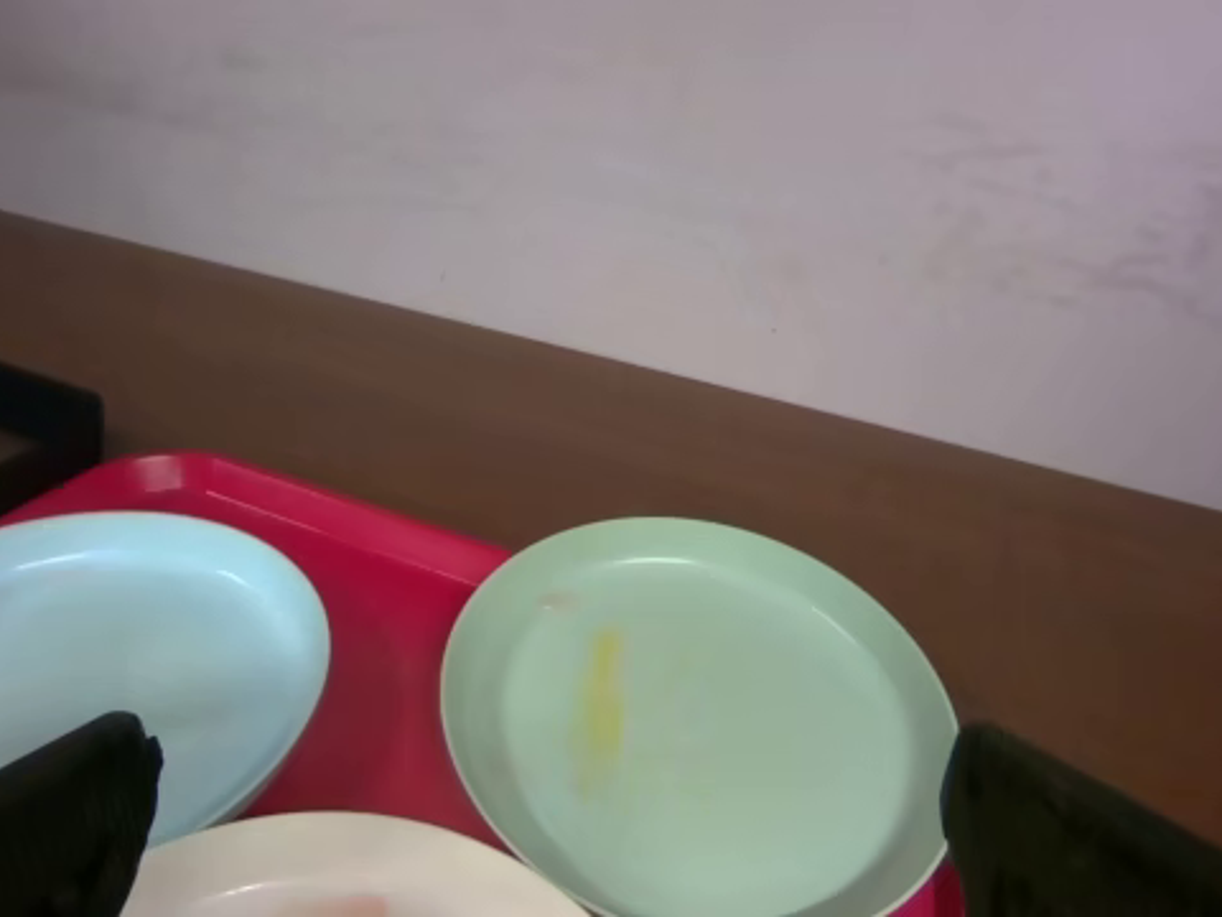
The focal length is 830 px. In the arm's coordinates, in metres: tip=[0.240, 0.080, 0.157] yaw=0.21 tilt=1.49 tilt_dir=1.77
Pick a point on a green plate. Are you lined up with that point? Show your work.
Green plate: at (729, 701)
Spot straight below the gripper: below the image
Gap right in the image ≈ 0.086 m
Gap up in the image ≈ 0.165 m
Image right, in the arm's axes = (cos(yaw), sin(yaw)) = (cos(0.21), sin(0.21)) = (0.978, 0.208)
Image up, in the arm's axes = (-sin(yaw), cos(yaw)) = (-0.208, 0.978)
Move = gap right · image right + gap up · image up = 0.086 · (0.978, 0.208) + 0.165 · (-0.208, 0.978) = (0.050, 0.179) m
Target = tip + move = (0.240, 0.080) + (0.050, 0.179) = (0.290, 0.259) m
Length of the move = √(0.050² + 0.179²) = 0.186 m
Lined up (within 0.02 m)? 0.186 ≥ 0.02, so no
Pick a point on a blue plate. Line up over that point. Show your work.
Blue plate: at (19, 648)
Spot straight below the gripper: below the image
Gap right in the image ≈ -0.179 m
Gap up in the image ≈ 0.162 m
Image right, in the arm's axes = (cos(yaw), sin(yaw)) = (cos(0.21), sin(0.21)) = (0.978, 0.208)
Image up, in the arm's axes = (-sin(yaw), cos(yaw)) = (-0.208, 0.978)
Move = gap right · image right + gap up · image up = -0.179 · (0.978, 0.208) + 0.162 · (-0.208, 0.978) = (-0.209, 0.121) m
Target = tip + move = (0.240, 0.080) + (-0.209, 0.121) = (0.031, 0.201) m
Length of the move = √((-0.209)² + 0.121²) = 0.241 m
Lined up to begin with (within 0.02 m)? 0.241 ≥ 0.02, so no
